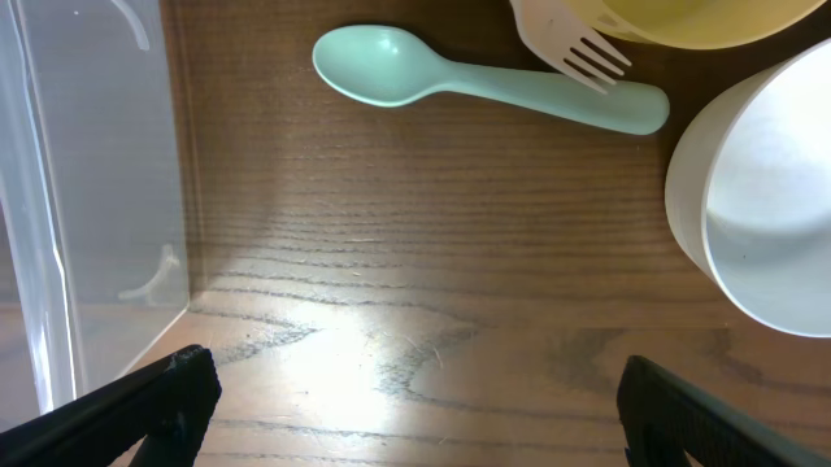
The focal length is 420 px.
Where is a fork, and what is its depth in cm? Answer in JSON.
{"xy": [555, 31], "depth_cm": 18.3}
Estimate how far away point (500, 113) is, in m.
0.20
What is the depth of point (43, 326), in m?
0.22
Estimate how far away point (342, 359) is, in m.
0.23
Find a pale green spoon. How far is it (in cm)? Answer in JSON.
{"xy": [377, 62], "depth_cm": 18.1}
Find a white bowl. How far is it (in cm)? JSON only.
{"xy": [748, 177], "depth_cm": 20.1}
